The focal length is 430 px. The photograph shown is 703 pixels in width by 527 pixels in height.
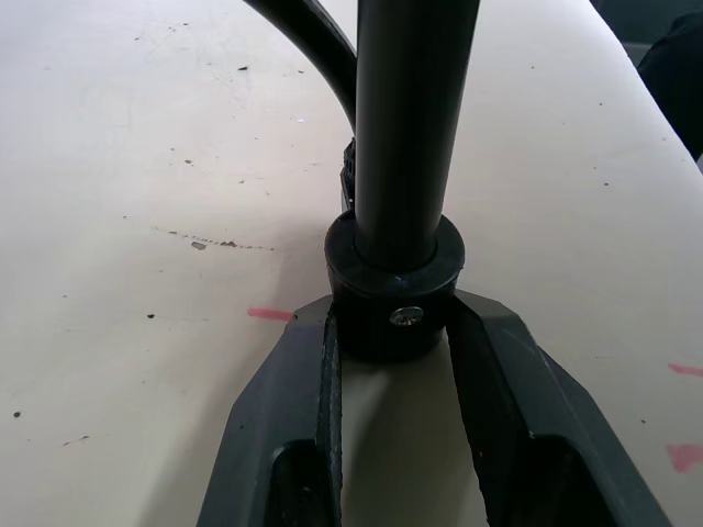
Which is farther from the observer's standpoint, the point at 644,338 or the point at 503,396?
the point at 644,338

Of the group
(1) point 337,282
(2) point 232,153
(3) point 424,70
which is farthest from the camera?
(2) point 232,153

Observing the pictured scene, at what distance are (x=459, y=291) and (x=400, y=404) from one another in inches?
1.09

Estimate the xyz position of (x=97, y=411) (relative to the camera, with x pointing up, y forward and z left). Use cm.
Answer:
(-3.1, 9.0, 5.4)

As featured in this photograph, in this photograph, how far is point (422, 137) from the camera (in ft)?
0.210

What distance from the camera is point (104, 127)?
0.502 feet

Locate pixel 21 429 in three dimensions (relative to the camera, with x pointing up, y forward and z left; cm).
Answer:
(-3.4, 8.8, 6.8)

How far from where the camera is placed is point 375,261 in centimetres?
8.2

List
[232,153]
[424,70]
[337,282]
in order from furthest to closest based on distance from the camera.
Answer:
[232,153] → [337,282] → [424,70]

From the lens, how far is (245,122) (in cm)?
15.8

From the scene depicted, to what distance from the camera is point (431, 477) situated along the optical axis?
0.275ft

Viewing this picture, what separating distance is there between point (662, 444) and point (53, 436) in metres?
0.125

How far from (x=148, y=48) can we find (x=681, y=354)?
0.224 metres

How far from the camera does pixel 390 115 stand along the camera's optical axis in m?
0.062

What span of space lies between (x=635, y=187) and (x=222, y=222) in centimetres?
13.3

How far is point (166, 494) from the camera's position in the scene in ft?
0.266

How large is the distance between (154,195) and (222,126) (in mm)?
40

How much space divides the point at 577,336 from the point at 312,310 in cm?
6.4

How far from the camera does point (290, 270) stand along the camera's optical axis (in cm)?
11.4

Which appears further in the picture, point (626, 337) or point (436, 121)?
point (626, 337)

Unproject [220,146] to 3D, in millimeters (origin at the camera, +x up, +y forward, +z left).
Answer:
(40, 148, 46)

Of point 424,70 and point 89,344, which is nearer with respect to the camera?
point 424,70

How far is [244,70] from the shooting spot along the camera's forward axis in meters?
0.182
